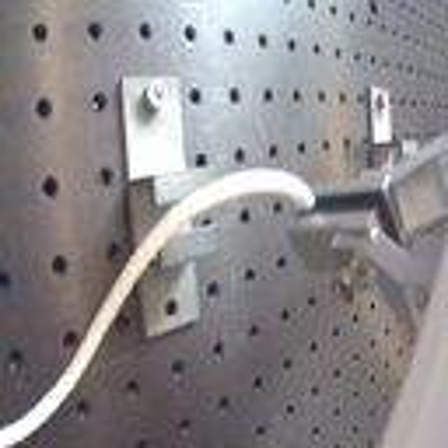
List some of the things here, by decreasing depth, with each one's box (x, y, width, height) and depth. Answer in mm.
1. silver metal bracket: [368, 84, 31, 84], 262 mm
2. silver metal bracket: [122, 77, 98, 263], 151 mm

